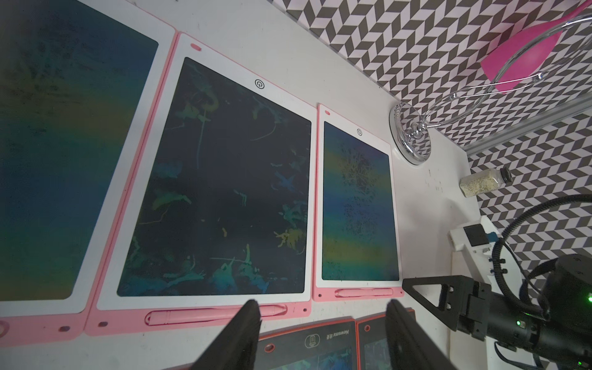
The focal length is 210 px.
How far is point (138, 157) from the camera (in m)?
0.191
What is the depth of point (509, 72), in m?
0.402
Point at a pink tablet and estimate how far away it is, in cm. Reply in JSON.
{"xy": [356, 240], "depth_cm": 32.6}
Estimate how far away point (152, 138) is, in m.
0.202
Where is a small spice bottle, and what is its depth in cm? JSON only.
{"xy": [488, 180], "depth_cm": 59.0}
